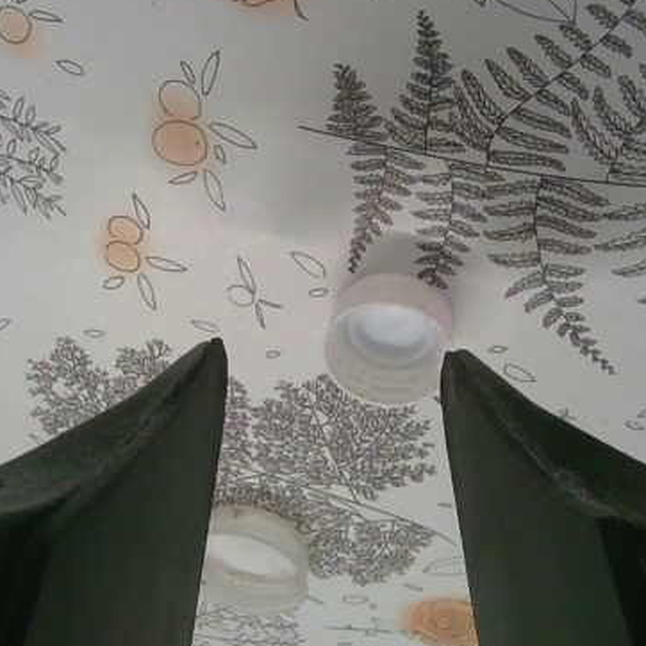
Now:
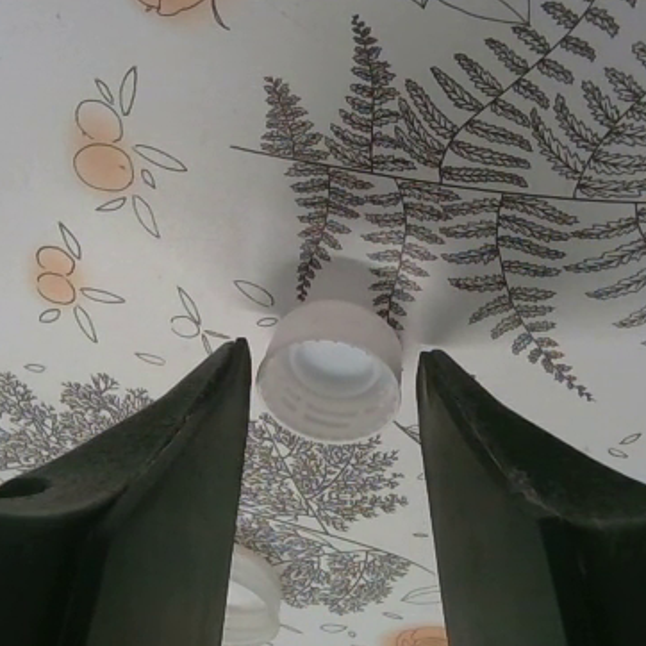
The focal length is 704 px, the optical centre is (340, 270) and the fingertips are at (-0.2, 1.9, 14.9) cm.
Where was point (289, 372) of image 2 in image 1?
[347, 337]
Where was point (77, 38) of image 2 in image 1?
[168, 24]
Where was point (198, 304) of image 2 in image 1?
[255, 274]
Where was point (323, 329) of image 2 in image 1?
[377, 298]
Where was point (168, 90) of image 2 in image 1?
[246, 73]
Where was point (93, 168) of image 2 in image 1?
[170, 143]
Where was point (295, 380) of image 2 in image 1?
[351, 346]
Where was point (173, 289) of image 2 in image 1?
[233, 259]
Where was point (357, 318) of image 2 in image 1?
[407, 289]
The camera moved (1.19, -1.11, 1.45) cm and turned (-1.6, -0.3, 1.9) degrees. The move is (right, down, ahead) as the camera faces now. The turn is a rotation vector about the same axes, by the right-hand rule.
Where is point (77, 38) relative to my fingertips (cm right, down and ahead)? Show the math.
In image 1: (168, 24)
Lens distortion: small
Without the rotation = (168, 24) rotated by (1.6, 0.3, -1.9) degrees = (162, 8)
Shift in x = 162 − 77 = 85 px
Pixels from centre = 162 − 340 = -178 px
Depth = (focal length × move right − pixels from centre × move ahead) / shift = (704 × 1.19 − (-178) × 1.45) / 85 = (837.76 − (-258.1)) / 85 = 1095.86 / 85 = 12.9 cm
Right of the camera = (x − centre x) × depth / focal length = (77 − 340) × 12.9 / 704 = -4.8 cm
Down from the camera = (y − centre y) × depth / focal length = (38 − 270) × 12.9 / 704 = -4.3 cm
Offset = (right, down, depth) − fingertips = (-4.8, -4.3, 12.9) − (-0.2, 1.9, 14.9) = (-4.6, -6.2, -2.0) cm
Between the fingers? no
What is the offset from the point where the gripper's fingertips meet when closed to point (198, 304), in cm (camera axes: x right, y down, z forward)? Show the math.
In image 1: (255, 274)
Lens distortion: small
Without the rotation = (255, 274) rotated by (1.6, 0.3, -1.9) degrees = (259, 257)
Shift in x = 259 − 198 = 61 px
Pixels from centre = 259 − 340 = -81 px
Depth = (focal length × move right − pixels from centre × move ahead) / shift = (704 × 1.19 − (-81) × 1.45) / 61 = (837.76 − (-117.45)) / 61 = 955.21 / 61 = 15.7 cm
Right of the camera = (x − centre x) × depth / focal length = (198 − 340) × 15.7 / 704 = -3.2 cm
Down from the camera = (y − centre y) × depth / focal length = (304 − 270) × 15.7 / 704 = 0.8 cm
Offset = (right, down, depth) − fingertips = (-3.2, 0.8, 15.7) − (-0.2, 1.9, 14.9) = (-3.0, -1.1, 0.8) cm
Between the fingers? maybe
